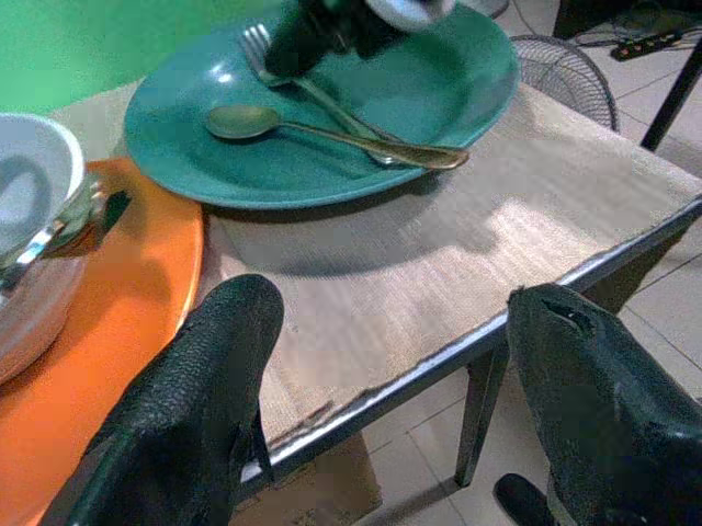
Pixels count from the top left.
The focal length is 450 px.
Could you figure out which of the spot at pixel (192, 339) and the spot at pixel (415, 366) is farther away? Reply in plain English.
The spot at pixel (415, 366), it's more distant.

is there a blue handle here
No

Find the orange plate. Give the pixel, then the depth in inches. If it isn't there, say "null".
(98, 330), 7.5 inches

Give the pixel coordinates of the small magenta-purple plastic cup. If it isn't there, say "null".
null

